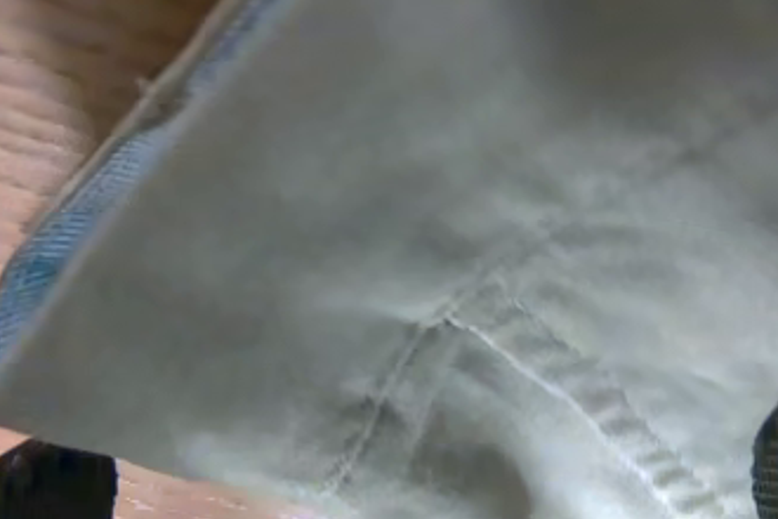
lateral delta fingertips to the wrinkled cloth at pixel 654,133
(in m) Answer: right: 0.022
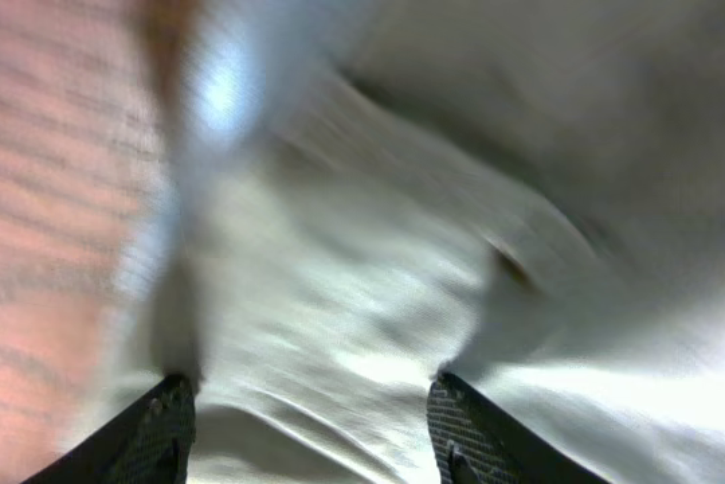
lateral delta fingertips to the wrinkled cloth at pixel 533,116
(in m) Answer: right: 0.037
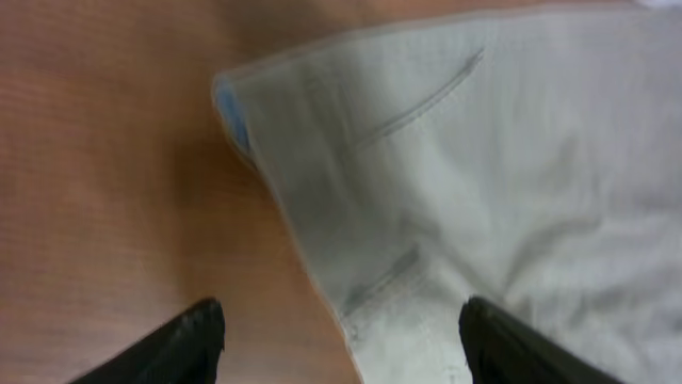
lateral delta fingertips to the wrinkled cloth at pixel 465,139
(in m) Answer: right: 0.081
